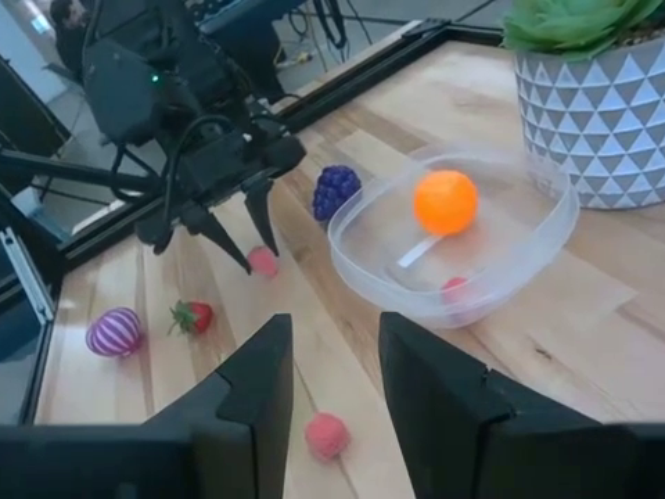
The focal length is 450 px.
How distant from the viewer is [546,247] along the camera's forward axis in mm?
302

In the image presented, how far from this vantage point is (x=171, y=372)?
0.416 meters

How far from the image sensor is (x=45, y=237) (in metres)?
0.644

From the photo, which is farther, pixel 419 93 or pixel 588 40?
pixel 419 93

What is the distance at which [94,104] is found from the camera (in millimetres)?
351

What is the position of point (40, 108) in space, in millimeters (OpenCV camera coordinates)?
(-2787, -1347, 4050)

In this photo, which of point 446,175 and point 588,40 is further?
point 446,175

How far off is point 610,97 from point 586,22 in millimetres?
49

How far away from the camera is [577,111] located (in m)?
0.318

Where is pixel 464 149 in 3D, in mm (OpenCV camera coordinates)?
(142, -109, 502)

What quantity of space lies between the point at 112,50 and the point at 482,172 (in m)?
0.353

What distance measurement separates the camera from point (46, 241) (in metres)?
0.645

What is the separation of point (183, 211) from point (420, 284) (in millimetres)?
228

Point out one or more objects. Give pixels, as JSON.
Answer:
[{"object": "clear tupperware", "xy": [456, 237]}]

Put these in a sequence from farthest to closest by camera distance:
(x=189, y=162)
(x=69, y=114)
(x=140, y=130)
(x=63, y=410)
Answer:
(x=69, y=114) → (x=63, y=410) → (x=189, y=162) → (x=140, y=130)

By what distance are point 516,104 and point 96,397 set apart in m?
0.551

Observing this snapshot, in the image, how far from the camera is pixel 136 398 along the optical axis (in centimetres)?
40.9

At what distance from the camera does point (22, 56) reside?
3.936m
